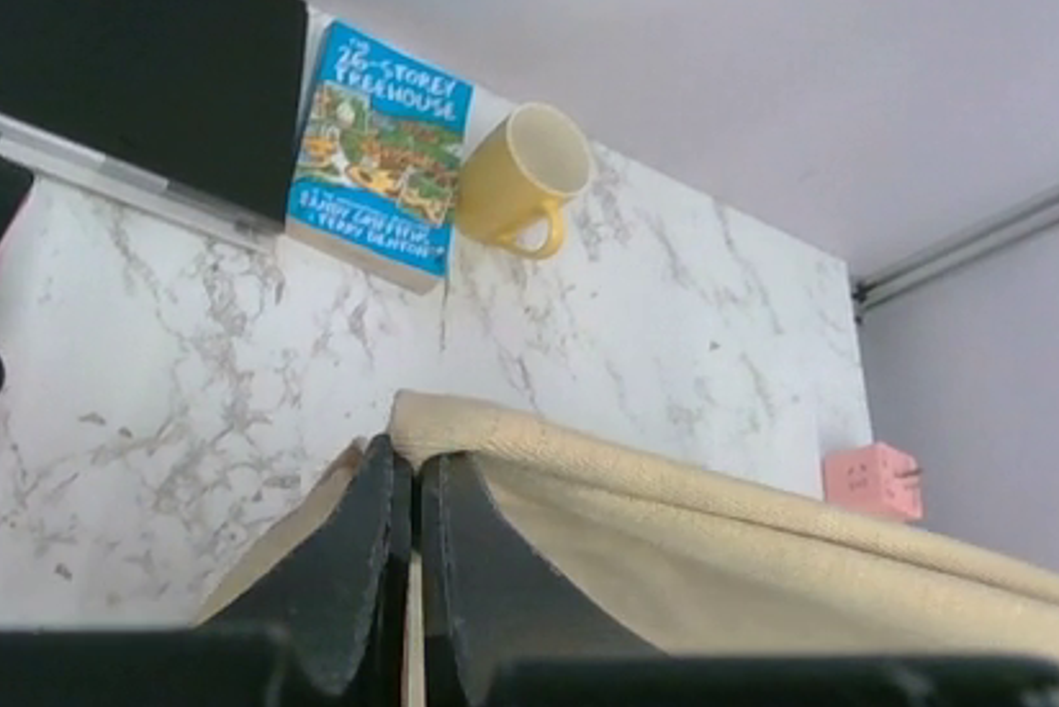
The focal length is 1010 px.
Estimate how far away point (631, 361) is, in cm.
87.3
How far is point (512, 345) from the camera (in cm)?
80.5
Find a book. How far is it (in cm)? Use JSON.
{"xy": [376, 173], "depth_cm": 76.4}
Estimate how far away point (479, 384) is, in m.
0.773
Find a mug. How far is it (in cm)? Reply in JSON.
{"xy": [530, 165], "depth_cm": 78.1}
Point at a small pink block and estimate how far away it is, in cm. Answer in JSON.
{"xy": [872, 479], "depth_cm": 90.8}
